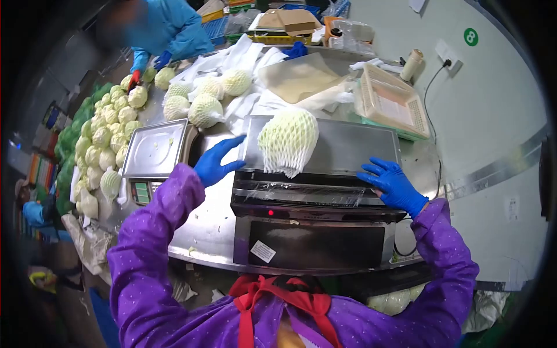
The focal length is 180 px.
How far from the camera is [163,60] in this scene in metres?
0.68

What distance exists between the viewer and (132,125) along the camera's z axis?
0.62 m

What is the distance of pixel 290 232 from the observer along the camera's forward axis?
18.39 inches

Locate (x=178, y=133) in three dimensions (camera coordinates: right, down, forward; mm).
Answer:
(-389, -162, 586)

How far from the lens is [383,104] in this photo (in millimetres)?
613

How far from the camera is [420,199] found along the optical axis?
296mm

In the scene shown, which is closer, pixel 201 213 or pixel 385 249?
pixel 385 249

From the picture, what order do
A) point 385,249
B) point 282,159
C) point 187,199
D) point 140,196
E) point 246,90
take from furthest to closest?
point 246,90 → point 140,196 → point 385,249 → point 282,159 → point 187,199

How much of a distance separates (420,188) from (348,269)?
1.563 feet

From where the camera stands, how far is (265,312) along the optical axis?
21.5 cm

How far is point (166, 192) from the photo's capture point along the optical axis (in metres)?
0.29

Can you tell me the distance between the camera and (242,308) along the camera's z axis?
222mm

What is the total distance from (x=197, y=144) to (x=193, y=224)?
0.32 metres

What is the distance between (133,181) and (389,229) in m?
0.96

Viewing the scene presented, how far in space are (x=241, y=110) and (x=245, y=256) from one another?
0.56 metres

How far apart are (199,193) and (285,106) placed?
0.44 meters

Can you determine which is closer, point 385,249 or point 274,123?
point 274,123

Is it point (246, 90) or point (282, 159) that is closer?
point (282, 159)

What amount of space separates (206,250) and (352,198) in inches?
19.99

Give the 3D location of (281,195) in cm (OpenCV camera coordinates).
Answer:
(0.3, 4.8, 44.0)

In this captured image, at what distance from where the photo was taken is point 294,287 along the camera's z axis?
1.247ft

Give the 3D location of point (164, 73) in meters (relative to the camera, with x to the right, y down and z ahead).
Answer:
(-0.639, -0.563, 0.711)

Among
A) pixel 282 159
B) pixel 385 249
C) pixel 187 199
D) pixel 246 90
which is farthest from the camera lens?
pixel 246 90
